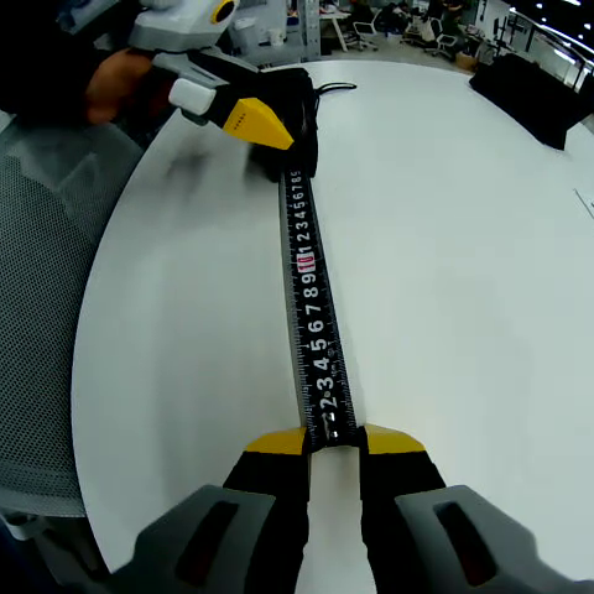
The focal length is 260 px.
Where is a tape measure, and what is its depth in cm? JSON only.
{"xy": [318, 358], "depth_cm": 12.6}
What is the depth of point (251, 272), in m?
0.164
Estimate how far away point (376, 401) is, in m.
0.130
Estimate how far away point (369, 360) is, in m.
0.139
